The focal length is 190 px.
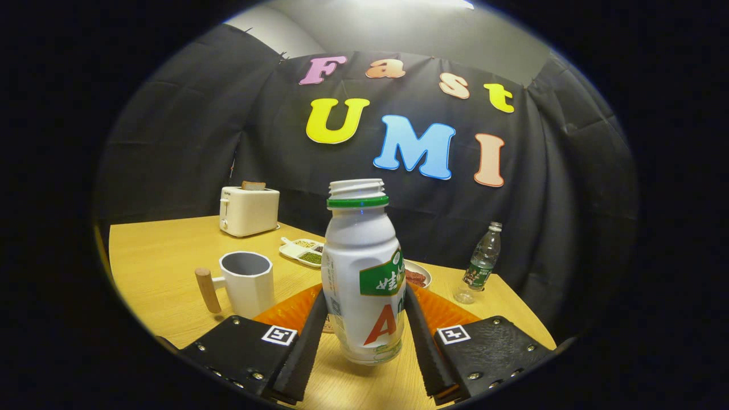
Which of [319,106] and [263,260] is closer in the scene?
[263,260]

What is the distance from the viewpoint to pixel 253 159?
3.298ft

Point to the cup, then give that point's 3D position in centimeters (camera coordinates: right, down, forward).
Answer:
(248, 283), at (-16.1, 10.9, 19.4)

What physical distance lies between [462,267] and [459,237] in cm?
18.5

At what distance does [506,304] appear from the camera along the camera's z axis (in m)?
0.336

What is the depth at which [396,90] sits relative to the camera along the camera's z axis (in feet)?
2.607

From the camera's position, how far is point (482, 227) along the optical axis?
770 mm

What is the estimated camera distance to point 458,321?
0.077m

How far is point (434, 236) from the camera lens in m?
0.813

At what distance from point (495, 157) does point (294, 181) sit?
1.052 metres

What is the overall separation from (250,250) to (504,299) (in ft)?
2.567

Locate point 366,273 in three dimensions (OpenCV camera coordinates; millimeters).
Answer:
(-1, 39, 98)

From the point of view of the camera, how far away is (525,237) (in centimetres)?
65.0

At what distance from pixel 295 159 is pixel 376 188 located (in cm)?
97.4

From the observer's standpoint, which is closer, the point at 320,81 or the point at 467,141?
the point at 467,141

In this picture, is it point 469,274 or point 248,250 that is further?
point 248,250

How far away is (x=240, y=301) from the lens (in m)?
0.193

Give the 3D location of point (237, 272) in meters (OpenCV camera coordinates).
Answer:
(-0.219, 0.115, 0.238)
